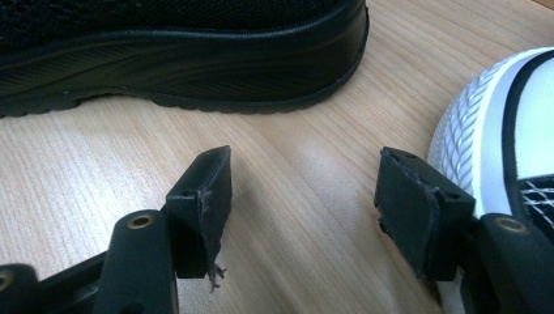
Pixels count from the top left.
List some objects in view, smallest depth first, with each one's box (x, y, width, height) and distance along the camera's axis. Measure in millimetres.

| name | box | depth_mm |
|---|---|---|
| white shoe | [429, 47, 125, 266] | 79 |
| black shoe | [0, 0, 368, 116] | 106 |

